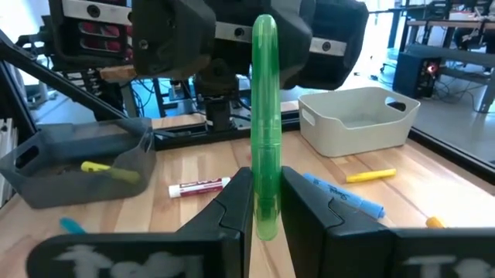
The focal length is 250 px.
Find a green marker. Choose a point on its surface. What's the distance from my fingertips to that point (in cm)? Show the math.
Where the fingertips would meet: pixel (270, 179), depth ≈ 10.9 cm
Green marker: pixel (264, 101), depth ≈ 10.2 cm
Forward = object depth - fingertip depth = 10.2 - 10.9 = -0.7 cm
Right of the fingertips ≈ -0.3 cm
Down from the fingertips ≈ -3.3 cm
Straight-line distance = sqrt(forward^2 + right^2 + down^2) = sqrt((-0.7)^2 + (-0.3)^2 + (-3.3)^2) = 3.4 cm
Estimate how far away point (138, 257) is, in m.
0.035
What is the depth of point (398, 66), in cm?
315.1
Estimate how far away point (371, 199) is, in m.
0.355
